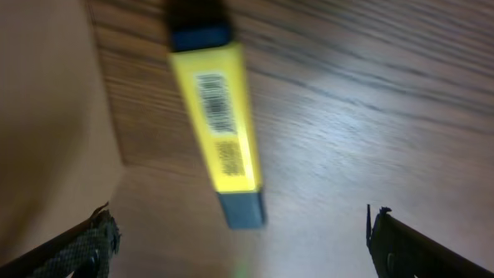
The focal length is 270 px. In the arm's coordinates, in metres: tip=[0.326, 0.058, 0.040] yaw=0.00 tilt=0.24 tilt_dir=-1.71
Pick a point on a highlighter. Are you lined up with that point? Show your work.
Highlighter: pixel (217, 136)
Spot straight below the gripper: (246, 154)
Gap right in the image ≈ -0.013 m
Gap up in the image ≈ 0.010 m
Image right, in the arm's axes = (cos(yaw), sin(yaw)) = (cos(0.00), sin(0.00)) = (1.000, 0.000)
Image up, in the arm's axes = (-sin(yaw), cos(yaw)) = (0.000, 1.000)
Move = gap right * image right + gap up * image up = -0.013 * (1.000, 0.000) + 0.010 * (0.000, 1.000) = (-0.013, 0.010) m
New position = tip + move = (0.326, 0.058) + (-0.013, 0.010) = (0.313, 0.068) m
Distance to move = sqrt((-0.013)^2 + 0.010^2) = 0.016 m
Lined up (within 0.02 m)? 0.016 < 0.02, so yes
